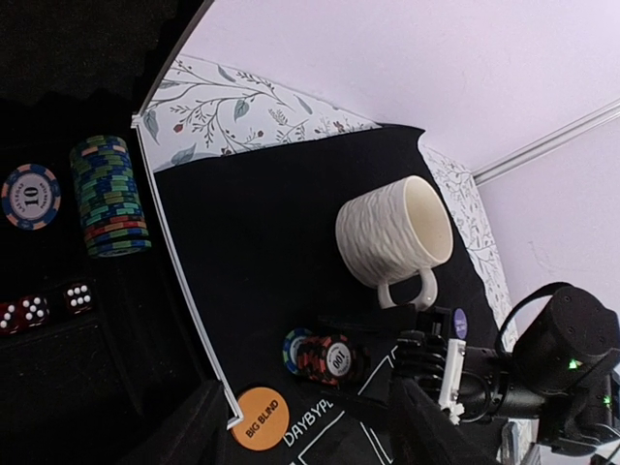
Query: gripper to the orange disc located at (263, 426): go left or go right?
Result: left
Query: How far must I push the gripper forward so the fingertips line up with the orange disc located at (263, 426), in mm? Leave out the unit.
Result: 64
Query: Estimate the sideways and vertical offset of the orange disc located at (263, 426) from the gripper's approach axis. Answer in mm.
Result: 32 to the left; 132 down
